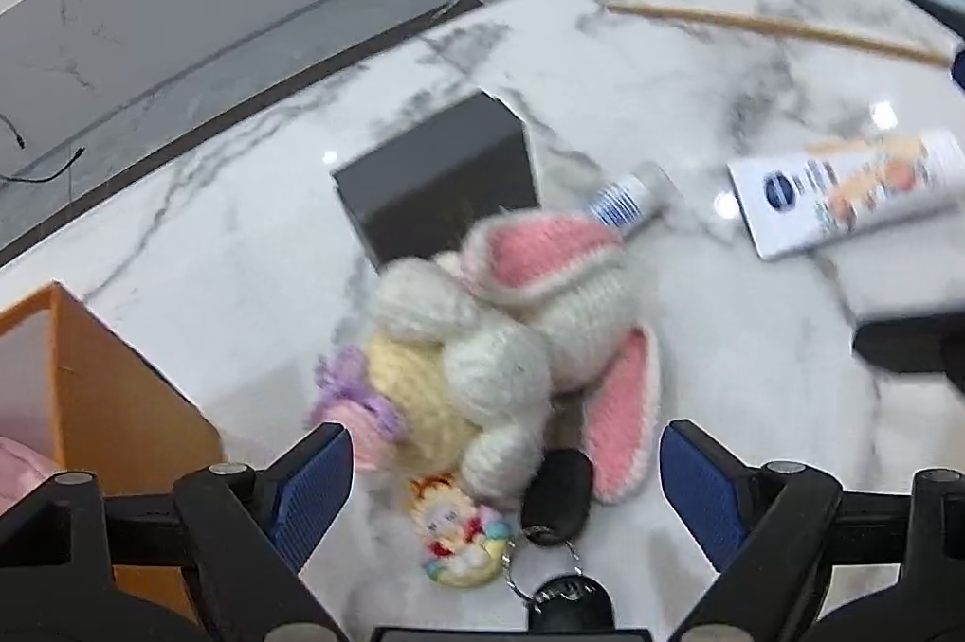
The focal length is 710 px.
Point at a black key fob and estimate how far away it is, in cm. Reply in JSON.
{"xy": [556, 496], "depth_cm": 24.6}
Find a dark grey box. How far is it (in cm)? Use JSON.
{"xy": [441, 185], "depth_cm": 26.3}
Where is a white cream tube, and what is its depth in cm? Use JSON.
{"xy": [853, 194], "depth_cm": 29.0}
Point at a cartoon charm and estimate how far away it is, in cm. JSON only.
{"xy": [460, 535], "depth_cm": 23.3}
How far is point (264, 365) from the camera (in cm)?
31.0
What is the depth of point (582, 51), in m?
0.401
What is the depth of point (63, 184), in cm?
107.9
